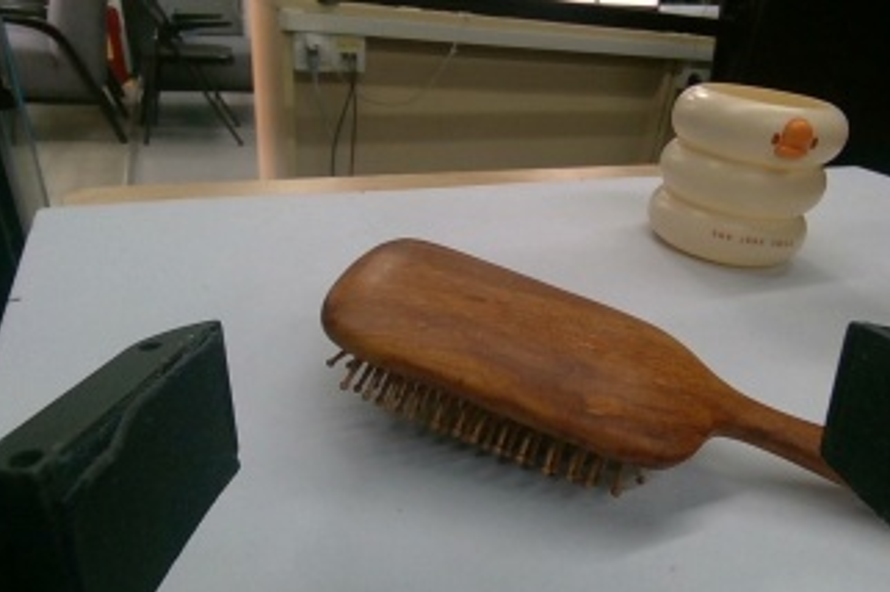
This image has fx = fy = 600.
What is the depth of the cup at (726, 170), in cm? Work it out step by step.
True size ≈ 10.0 cm
Opposite edges: (661, 155), (822, 194)
Size in the image = √((822 − 661)² + (194 − 155)²) = 166 px
Distance = focal length × true size / size in the image = 600 × 10.0 / 166 = 36.1 cm
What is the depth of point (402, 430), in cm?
21.7
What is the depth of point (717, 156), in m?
0.362
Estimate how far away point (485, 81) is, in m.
1.638
